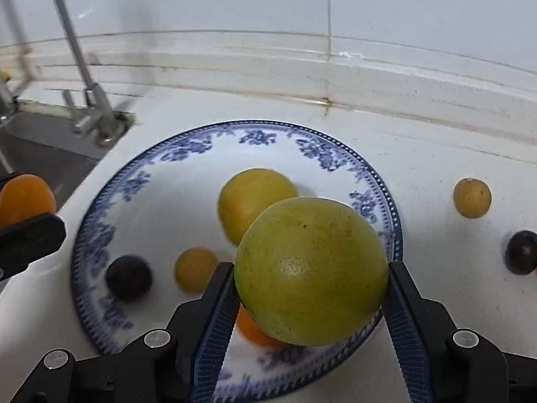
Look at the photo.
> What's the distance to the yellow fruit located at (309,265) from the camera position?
9.5 cm
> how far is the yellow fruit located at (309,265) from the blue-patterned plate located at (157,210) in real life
18.3 cm
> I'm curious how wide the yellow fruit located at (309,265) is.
4.5 cm
